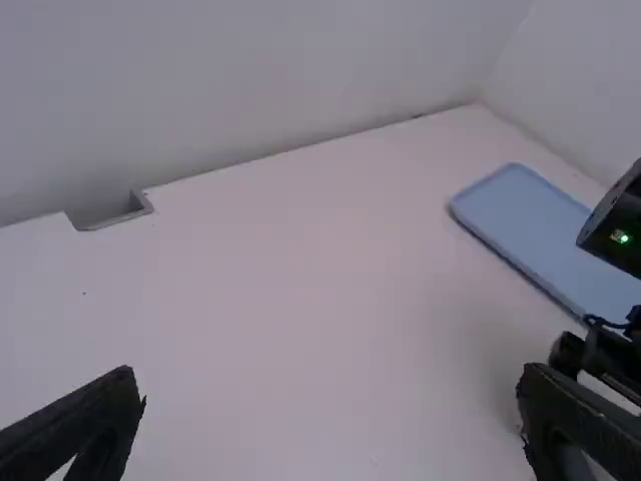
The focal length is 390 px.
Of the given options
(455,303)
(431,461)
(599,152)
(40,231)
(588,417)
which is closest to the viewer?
(588,417)

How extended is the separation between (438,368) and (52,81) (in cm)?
38.2

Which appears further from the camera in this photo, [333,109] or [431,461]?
[333,109]

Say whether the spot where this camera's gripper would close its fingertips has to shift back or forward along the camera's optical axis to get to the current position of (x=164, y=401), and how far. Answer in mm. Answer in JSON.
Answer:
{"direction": "forward", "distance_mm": 161}

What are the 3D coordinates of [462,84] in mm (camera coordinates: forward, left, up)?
(786, -269, 323)

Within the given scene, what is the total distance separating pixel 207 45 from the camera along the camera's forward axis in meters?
0.35

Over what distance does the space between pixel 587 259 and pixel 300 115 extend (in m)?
0.45

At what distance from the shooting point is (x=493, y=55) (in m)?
0.80

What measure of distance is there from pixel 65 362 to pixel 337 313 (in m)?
0.20

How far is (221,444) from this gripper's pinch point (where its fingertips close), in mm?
193

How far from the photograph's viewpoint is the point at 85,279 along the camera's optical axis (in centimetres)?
29.8

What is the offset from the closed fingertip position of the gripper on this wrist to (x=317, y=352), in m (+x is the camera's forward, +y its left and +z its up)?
(0.223, 0.010, -0.053)

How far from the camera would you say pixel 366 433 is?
0.28 metres

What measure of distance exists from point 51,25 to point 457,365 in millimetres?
408

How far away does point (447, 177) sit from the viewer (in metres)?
0.59

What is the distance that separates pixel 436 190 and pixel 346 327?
294 mm

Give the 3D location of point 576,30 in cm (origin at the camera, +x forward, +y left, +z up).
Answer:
(71.9, -45.9, 39.7)

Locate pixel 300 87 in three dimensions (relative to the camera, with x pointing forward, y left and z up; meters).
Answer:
(0.472, 0.034, 0.189)

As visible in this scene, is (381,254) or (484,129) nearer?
(381,254)

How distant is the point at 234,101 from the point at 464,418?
1.231 feet

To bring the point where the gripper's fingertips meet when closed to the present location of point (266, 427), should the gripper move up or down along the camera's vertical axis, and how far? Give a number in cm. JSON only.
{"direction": "down", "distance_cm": 9.0}

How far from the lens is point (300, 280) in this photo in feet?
1.20

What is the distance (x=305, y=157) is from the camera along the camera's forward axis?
0.51 meters

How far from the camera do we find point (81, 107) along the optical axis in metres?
0.31

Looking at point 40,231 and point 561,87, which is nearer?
point 40,231

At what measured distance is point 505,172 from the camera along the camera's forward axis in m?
0.66

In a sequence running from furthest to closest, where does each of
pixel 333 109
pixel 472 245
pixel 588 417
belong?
pixel 333 109
pixel 472 245
pixel 588 417
